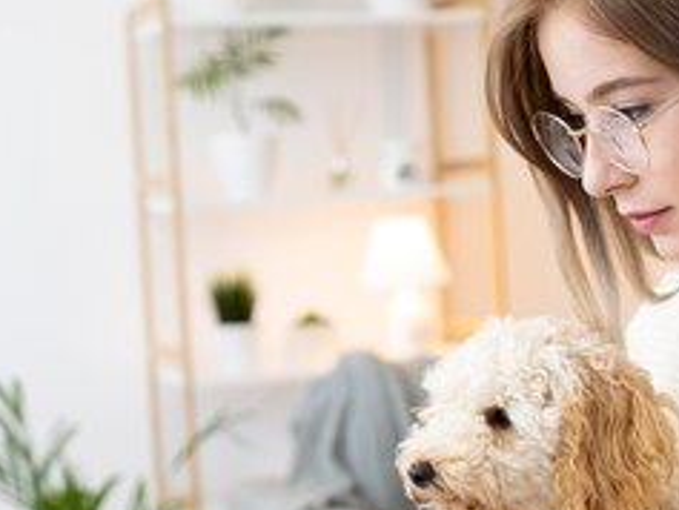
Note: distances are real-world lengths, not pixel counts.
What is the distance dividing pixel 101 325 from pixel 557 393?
106 inches

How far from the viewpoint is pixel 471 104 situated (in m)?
4.26

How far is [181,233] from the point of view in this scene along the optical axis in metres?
3.78

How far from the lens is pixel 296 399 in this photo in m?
4.15

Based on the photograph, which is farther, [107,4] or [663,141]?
[107,4]

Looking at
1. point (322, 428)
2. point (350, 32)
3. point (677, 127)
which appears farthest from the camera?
point (350, 32)

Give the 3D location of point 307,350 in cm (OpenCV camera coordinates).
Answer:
(-7, 22, 397)

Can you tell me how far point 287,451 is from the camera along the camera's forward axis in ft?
13.6

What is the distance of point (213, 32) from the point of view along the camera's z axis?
399 cm

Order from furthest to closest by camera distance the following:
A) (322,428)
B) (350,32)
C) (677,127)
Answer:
(350,32) → (322,428) → (677,127)

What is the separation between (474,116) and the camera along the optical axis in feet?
13.9

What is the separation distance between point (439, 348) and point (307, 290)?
0.36 metres

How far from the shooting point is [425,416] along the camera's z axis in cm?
150

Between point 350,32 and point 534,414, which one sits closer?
point 534,414

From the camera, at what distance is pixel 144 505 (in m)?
3.97

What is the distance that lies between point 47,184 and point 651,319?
252cm

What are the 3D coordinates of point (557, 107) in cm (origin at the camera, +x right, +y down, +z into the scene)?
(18, -12, 147)

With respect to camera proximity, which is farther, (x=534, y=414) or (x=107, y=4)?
(x=107, y=4)

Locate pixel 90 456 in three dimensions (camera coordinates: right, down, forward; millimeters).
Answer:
(-561, 455, 3969)

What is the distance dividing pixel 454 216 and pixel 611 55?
10.0 feet

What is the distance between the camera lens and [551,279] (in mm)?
4387

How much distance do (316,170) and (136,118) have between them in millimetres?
467

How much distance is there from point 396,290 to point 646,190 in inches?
109
